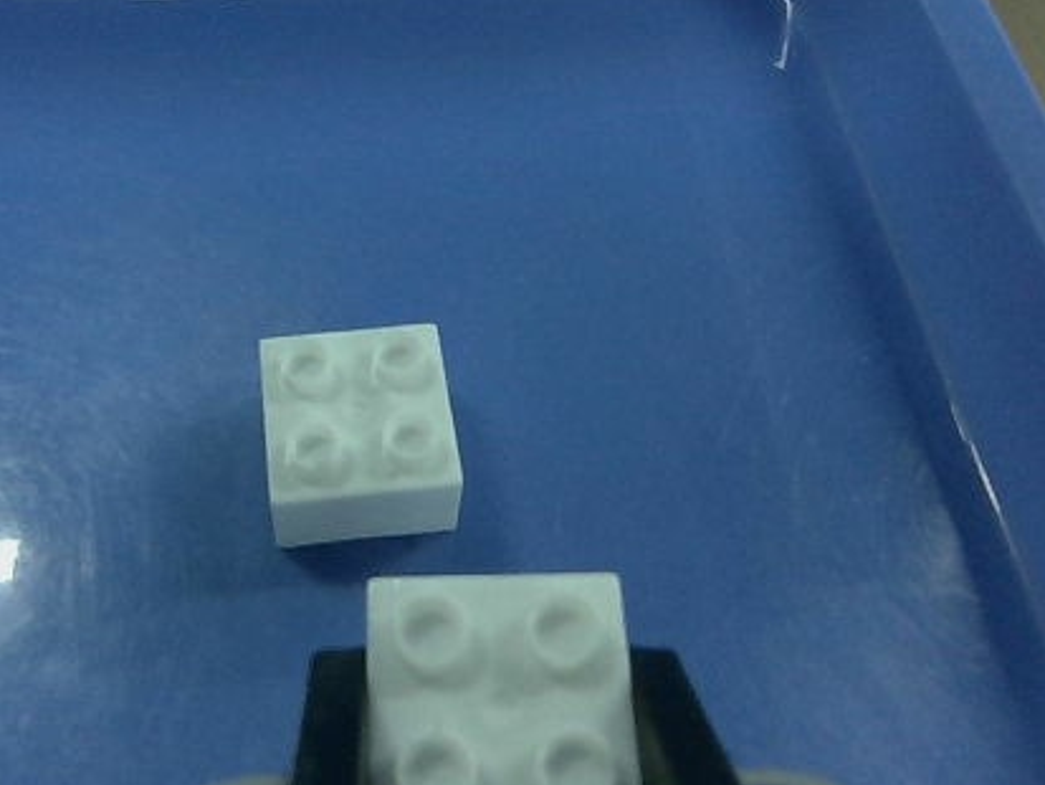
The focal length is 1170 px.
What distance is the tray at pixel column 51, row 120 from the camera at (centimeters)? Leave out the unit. 25.9
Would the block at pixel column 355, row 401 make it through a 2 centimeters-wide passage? Nope
